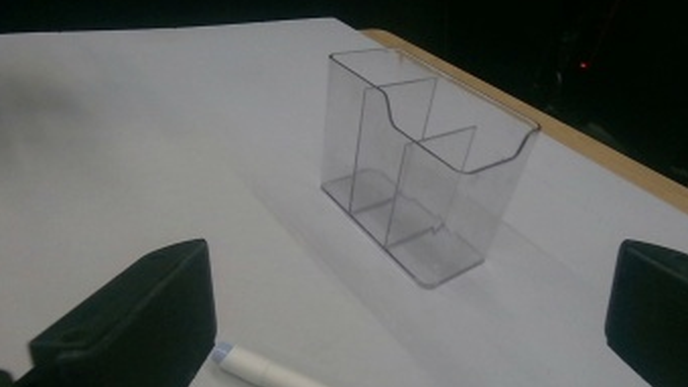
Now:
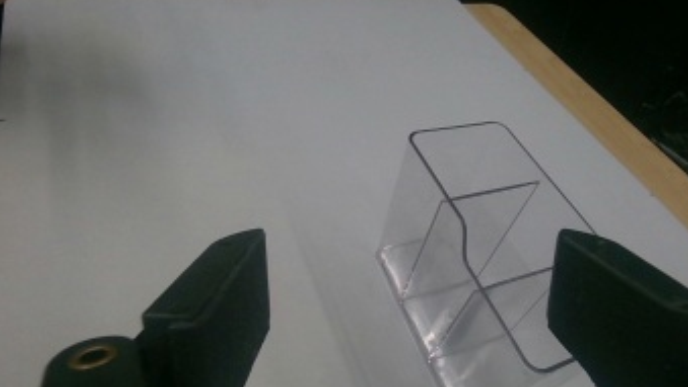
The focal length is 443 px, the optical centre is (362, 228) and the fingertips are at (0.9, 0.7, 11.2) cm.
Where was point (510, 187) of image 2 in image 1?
[418, 79]
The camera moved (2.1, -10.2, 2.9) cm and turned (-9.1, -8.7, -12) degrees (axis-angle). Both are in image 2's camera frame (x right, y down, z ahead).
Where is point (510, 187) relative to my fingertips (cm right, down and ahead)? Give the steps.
Same point in image 1: (418, 79)
Lens distortion: small
Corrected for the turn = (418, 79) rotated by (9.1, 8.7, 12) degrees = (536, 13)
Shift in y = 13 - 187 = -174 px
Pixels from centre = 13 - 228 = -215 px
Depth = (focal length * move down - pixels from centre * move ahead) / shift = (443 * (-10.2) - (-215) * 2.9) / (-174) = (-4518.6 - (-623.5)) / (-174) = -3895.1 / (-174) = 22.4 cm
Right of the camera = (x - centre x) * depth / focal length = (510 - 362) * 22.4 / 443 = 7.5 cm
Down from the camera = (y - centre y) * depth / focal length = (187 - 228) * 22.4 / 443 = -2.1 cm
Offset = (right, down, depth) - fingertips = (7.5, -2.1, 22.4) - (0.9, 0.7, 11.2) = (6.6, -2.8, 11.2) cm
Between the fingers? no
